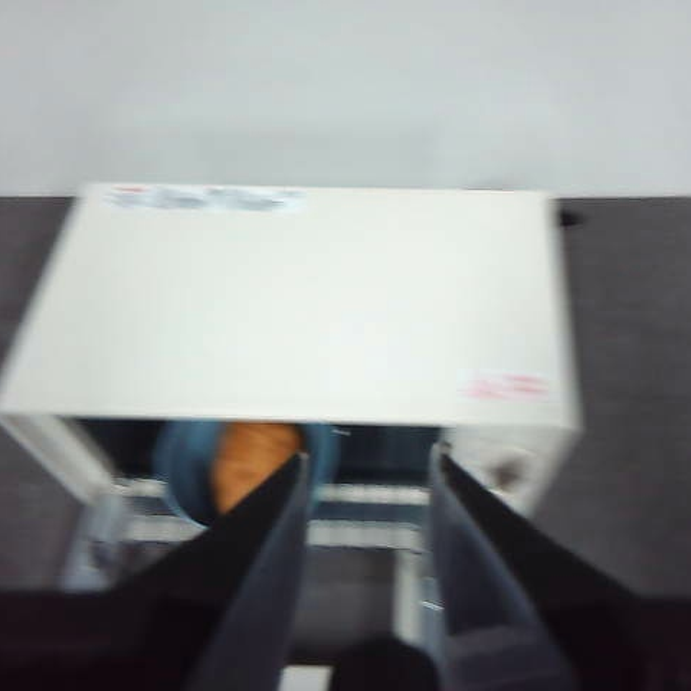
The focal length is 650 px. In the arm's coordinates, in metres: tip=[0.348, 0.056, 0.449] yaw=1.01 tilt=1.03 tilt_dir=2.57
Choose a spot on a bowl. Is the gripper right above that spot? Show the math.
Bowl: at (184, 467)
Where the gripper would land: below the image
Gap right in the image ≈ -0.130 m
Gap up in the image ≈ 0.154 m
Image right, in the arm's axes = (cos(yaw), sin(yaw)) = (cos(1.01), sin(1.01)) = (0.532, 0.847)
Image up, in the arm's axes = (-sin(yaw), cos(yaw)) = (-0.847, 0.532)
Move = gap right · image right + gap up · image up = -0.130 · (0.532, 0.847) + 0.154 · (-0.847, 0.532) = (-0.200, -0.028) m
New position = tip + move = (0.348, 0.056) + (-0.200, -0.028) = (0.148, 0.028) m
Length of the move = √((-0.200)² + (-0.028)²) = 0.202 m
Lined up (within 0.02 m)? 0.202 ≥ 0.02, so no
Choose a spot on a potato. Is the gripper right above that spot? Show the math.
Potato: at (254, 458)
Where the gripper would land: below the image
Gap right in the image ≈ -0.076 m
Gap up in the image ≈ 0.148 m
Image right, in the arm's axes = (cos(yaw), sin(yaw)) = (cos(1.01), sin(1.01)) = (0.532, 0.847)
Image up, in the arm's axes = (-sin(yaw), cos(yaw)) = (-0.847, 0.532)
Move = gap right · image right + gap up · image up = -0.076 · (0.532, 0.847) + 0.148 · (-0.847, 0.532) = (-0.166, 0.014) m
New position = tip + move = (0.348, 0.056) + (-0.166, 0.014) = (0.182, 0.070) m
Length of the move = √((-0.166)² + 0.014²) = 0.167 m
Lined up (within 0.02 m)? 0.167 ≥ 0.02, so no
